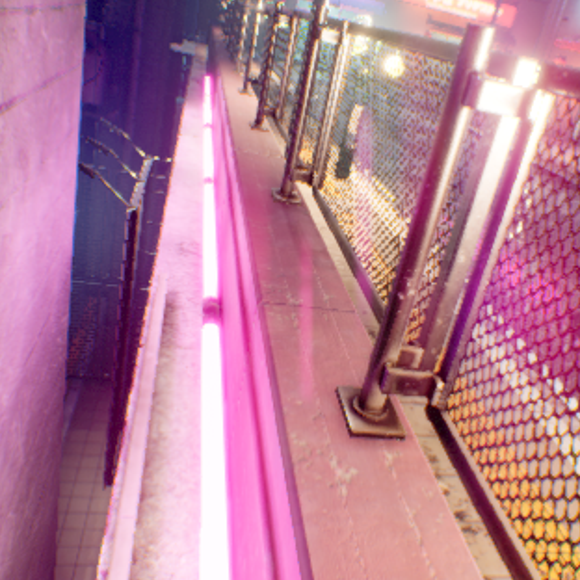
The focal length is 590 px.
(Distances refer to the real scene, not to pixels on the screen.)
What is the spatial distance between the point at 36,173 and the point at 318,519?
8.19 feet

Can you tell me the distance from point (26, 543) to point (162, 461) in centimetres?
228

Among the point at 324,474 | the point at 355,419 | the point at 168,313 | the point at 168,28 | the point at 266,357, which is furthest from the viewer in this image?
the point at 168,28

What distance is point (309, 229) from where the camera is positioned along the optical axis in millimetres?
3819

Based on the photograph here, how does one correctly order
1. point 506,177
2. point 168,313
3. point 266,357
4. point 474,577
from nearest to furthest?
point 474,577 < point 506,177 < point 266,357 < point 168,313

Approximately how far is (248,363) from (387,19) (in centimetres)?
3328

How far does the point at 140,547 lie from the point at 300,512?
103 centimetres

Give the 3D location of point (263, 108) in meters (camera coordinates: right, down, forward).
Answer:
(-0.27, -1.95, 6.37)

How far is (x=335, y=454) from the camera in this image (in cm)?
190

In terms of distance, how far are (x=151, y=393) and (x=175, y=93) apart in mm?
27363

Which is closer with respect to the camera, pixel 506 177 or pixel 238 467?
pixel 506 177

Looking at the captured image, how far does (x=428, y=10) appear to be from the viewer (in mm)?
31730

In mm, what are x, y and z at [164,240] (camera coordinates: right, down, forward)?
(-1060, -432, 5210)

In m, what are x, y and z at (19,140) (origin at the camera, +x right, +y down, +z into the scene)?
(-1.25, -0.70, 2.86)

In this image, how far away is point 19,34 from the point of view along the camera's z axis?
2643 mm

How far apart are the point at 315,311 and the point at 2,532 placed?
2347 mm

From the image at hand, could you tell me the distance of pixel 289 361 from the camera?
7.69 ft

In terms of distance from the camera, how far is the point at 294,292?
9.59ft

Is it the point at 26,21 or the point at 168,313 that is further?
the point at 168,313

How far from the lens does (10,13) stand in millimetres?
2481

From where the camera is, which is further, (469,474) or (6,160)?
(6,160)

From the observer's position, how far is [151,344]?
3.34 metres

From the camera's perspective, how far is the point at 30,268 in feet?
11.2
